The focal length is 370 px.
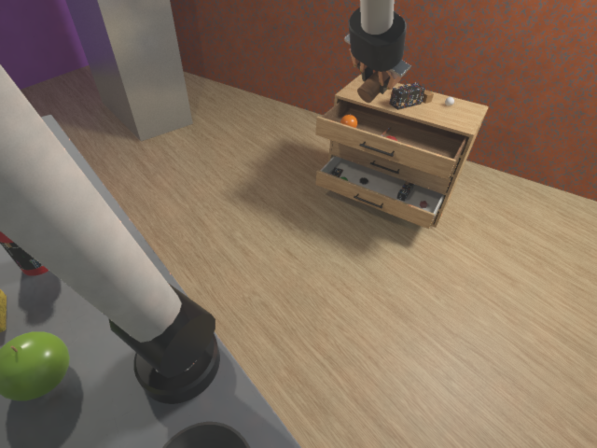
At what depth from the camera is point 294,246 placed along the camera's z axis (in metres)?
1.780

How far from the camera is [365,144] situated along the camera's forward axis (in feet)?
5.179

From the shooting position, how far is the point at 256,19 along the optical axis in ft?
8.399

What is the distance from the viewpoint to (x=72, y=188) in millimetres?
226

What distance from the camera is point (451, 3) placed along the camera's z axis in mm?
1909

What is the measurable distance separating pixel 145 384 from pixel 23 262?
0.974ft

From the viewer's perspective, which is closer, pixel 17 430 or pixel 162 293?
pixel 162 293

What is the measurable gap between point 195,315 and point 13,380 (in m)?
0.220

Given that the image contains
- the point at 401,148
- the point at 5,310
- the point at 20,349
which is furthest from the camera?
the point at 401,148

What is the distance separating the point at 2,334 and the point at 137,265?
0.363 metres

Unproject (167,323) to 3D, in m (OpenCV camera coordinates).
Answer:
(-0.131, 0.099, 0.366)

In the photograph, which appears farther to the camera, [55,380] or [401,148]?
[401,148]

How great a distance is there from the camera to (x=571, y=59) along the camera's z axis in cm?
178.9

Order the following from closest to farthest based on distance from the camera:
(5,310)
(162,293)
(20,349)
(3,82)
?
(3,82)
(162,293)
(20,349)
(5,310)

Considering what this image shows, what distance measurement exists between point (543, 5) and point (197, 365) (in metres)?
2.174

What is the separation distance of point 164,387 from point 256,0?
266.5 cm

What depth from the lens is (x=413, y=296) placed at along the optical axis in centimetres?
159.4

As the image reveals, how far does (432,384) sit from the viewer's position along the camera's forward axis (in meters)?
1.322

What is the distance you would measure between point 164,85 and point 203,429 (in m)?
2.311

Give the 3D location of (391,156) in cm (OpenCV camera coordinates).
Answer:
(38.2, -27.9, 150.6)

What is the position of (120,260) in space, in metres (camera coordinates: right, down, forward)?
(-0.137, 0.028, 0.281)

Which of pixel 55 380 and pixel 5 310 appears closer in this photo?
pixel 55 380

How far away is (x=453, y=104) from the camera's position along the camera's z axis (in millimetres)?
1728
